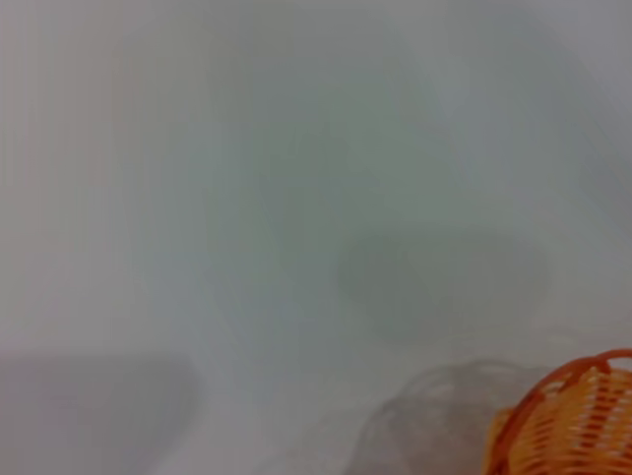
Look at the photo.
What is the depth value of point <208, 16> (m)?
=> 0.313 metres
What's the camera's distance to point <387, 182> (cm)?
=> 30.1 centimetres
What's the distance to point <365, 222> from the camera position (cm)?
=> 28.4 centimetres
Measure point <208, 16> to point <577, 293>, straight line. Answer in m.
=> 0.230 metres
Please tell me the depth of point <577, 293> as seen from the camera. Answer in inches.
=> 12.3 inches
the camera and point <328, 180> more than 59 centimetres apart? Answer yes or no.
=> no
